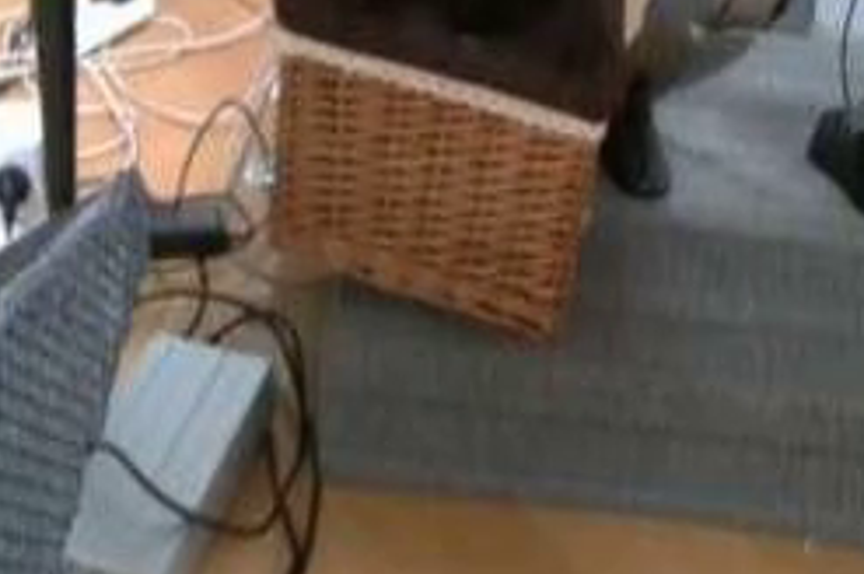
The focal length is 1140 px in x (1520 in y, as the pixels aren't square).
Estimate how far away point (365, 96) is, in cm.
102.5
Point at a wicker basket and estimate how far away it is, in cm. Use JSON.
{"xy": [428, 187], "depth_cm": 105.7}
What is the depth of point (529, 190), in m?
1.05
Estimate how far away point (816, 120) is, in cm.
142.6
